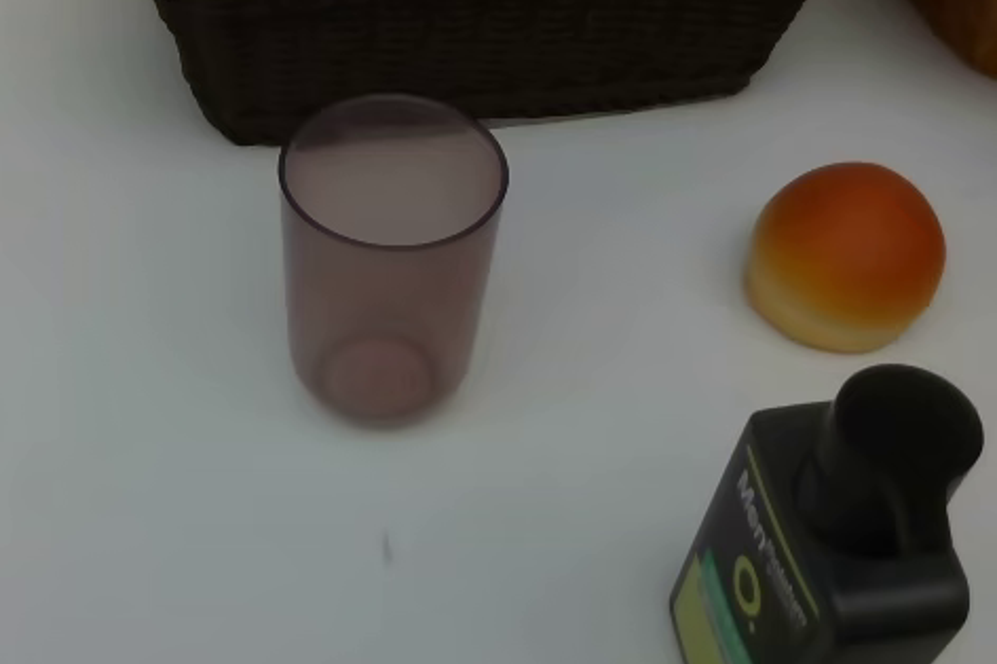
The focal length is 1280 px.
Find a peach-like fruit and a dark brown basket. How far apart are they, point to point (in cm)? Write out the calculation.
Peach-like fruit: pixel (848, 252), depth ≈ 43.0 cm
Dark brown basket: pixel (491, 9), depth ≈ 47.1 cm
Difference across the image ≈ 14.8 cm
Depth difference = 47.1 - 43.0 = 4.1 cm
Total distance = √(difference across the image² + depth difference²) = √(14.8² + 4.1²) = 15.4 cm
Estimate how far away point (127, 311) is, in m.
0.463
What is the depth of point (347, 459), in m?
0.424
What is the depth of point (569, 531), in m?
0.407
